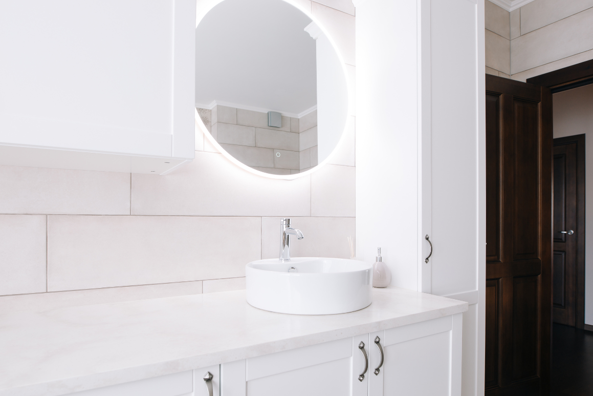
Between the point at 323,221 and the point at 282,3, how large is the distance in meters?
0.98

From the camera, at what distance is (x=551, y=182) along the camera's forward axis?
7.37 feet

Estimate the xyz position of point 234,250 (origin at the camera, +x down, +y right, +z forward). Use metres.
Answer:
(0.21, -0.25, 1.44)

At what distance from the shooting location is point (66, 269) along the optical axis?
3.73ft

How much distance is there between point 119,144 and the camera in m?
0.90

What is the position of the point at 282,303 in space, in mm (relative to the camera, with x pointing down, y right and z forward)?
(317, -43, 1093)

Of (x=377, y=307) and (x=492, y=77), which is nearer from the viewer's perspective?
(x=377, y=307)

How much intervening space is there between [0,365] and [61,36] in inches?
28.3

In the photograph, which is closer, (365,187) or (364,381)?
(364,381)

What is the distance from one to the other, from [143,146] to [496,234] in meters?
1.91

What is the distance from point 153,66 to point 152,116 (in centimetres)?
13

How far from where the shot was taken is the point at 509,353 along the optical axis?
209 cm

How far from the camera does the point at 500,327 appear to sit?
6.74 feet

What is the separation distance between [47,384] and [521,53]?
300 centimetres

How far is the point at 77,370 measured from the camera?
0.69m

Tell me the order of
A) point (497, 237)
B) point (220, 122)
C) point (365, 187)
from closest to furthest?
point (220, 122)
point (365, 187)
point (497, 237)

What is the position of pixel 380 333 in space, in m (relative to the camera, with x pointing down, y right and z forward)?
(0.40, 0.25, 1.06)

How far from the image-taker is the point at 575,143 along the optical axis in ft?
12.5

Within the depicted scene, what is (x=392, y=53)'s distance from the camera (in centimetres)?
160

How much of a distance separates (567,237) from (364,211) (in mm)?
3301

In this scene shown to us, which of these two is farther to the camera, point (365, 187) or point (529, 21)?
point (529, 21)

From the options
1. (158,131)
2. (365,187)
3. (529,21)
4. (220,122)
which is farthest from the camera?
(529,21)

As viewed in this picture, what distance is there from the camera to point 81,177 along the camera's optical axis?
1.17m
